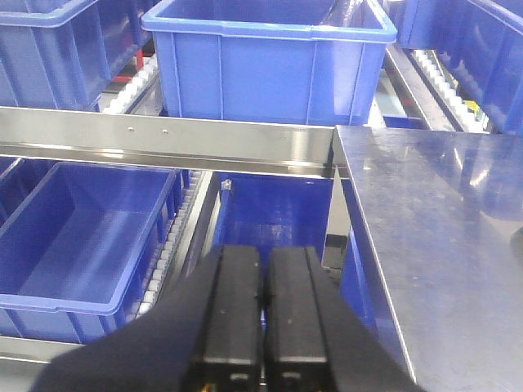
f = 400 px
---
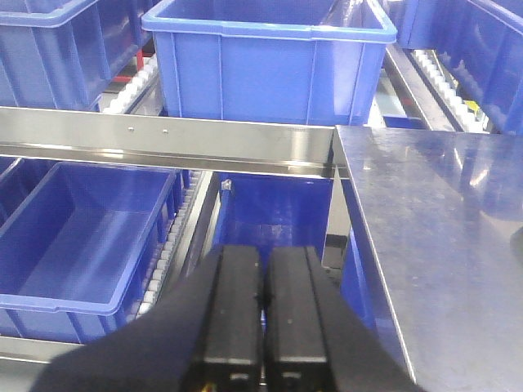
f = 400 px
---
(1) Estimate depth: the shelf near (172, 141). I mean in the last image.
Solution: Along the camera's viewing axis, the shelf near (172, 141) is 25.5 inches out.
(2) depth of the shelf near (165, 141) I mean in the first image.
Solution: The distance between the lens and the shelf near (165, 141) is 25.6 inches.
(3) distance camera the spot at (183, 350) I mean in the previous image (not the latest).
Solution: The z-distance from the camera to the spot at (183, 350) is 2.6 inches.
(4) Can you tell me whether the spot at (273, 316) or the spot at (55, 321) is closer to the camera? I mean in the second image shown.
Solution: Measured from the camera, the closer of the spot at (273, 316) and the spot at (55, 321) is the spot at (273, 316).
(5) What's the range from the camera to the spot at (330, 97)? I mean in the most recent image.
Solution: The spot at (330, 97) is at a depth of 23.5 inches.
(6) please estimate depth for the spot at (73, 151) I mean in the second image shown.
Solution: Relative to the camera, the spot at (73, 151) sits at a depth of 27.0 inches.
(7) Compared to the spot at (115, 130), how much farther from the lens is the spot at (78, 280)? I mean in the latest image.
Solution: Along the optical axis, the spot at (78, 280) is offset behind the spot at (115, 130) by 14.6 inches.
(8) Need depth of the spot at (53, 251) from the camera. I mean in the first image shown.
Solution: The distance between the lens and the spot at (53, 251) is 42.9 inches.
